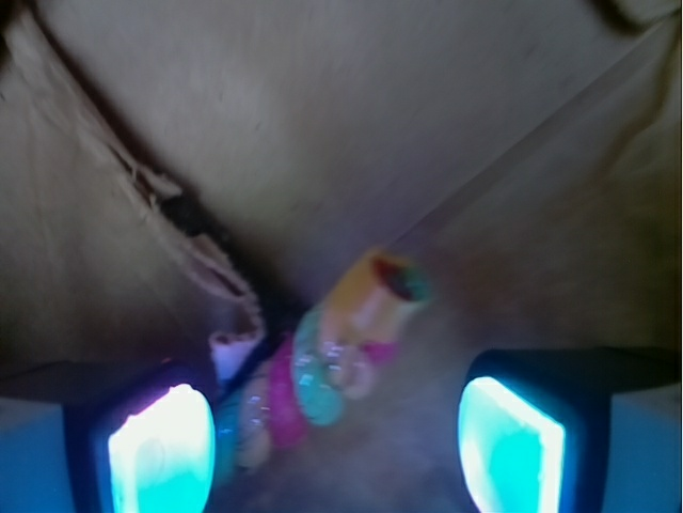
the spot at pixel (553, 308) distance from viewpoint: 0.09 metres
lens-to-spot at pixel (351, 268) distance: 0.08 metres
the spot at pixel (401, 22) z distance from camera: 0.07 metres
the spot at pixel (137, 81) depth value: 0.07 metres
